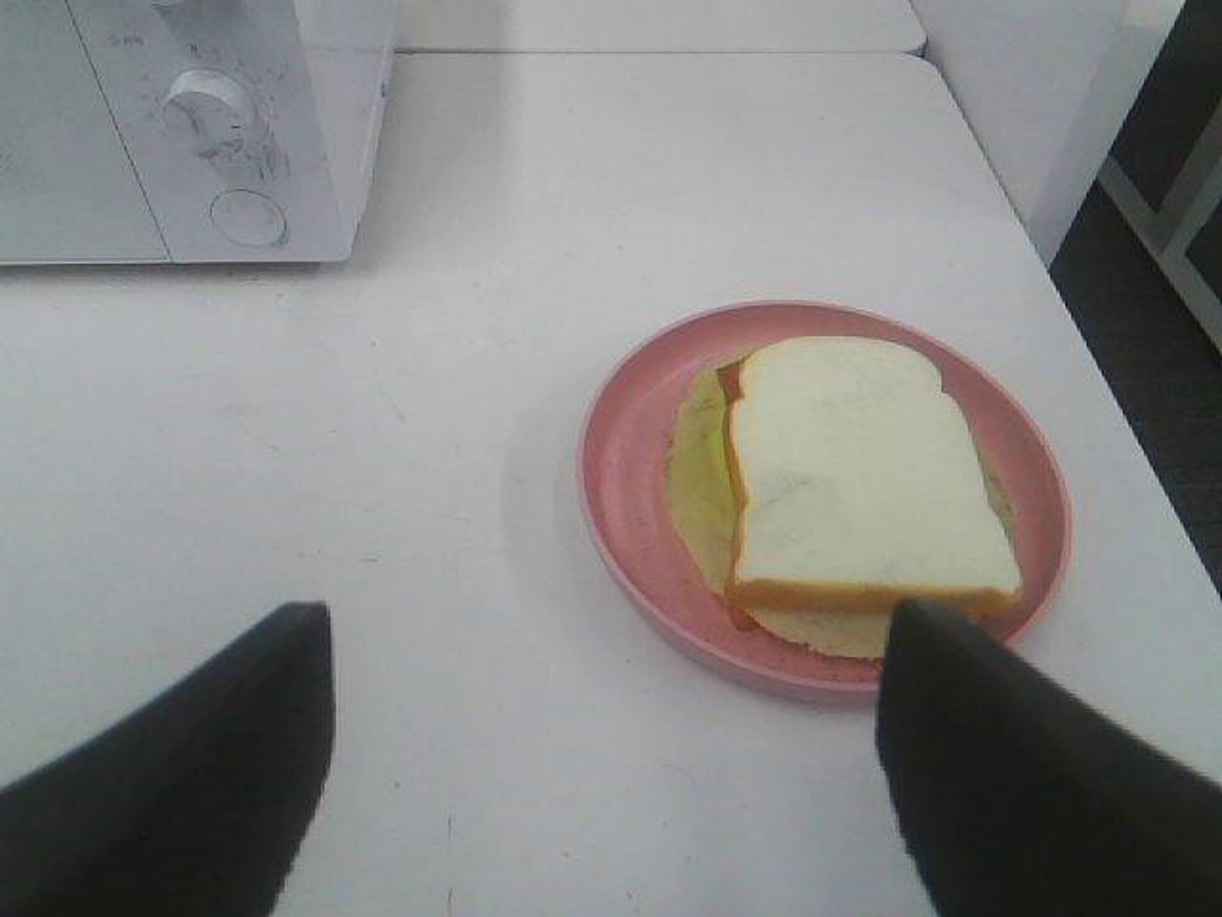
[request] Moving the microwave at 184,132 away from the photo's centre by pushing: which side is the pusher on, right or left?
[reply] right
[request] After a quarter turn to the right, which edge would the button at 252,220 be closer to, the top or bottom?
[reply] top
